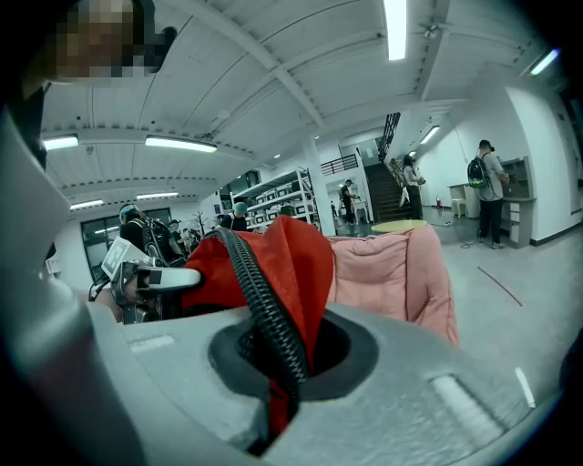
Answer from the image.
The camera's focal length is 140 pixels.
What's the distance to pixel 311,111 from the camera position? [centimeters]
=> I'd say 191 cm.
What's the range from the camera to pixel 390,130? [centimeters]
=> Pixel 390,130 sits about 375 cm away.
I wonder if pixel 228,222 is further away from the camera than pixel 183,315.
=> yes
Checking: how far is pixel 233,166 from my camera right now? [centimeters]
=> Estimated at 369 cm.
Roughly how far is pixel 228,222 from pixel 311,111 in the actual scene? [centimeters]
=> The distance is about 230 cm.
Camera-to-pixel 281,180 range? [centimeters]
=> About 270 cm from the camera.
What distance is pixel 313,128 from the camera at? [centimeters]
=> The depth is 249 cm.
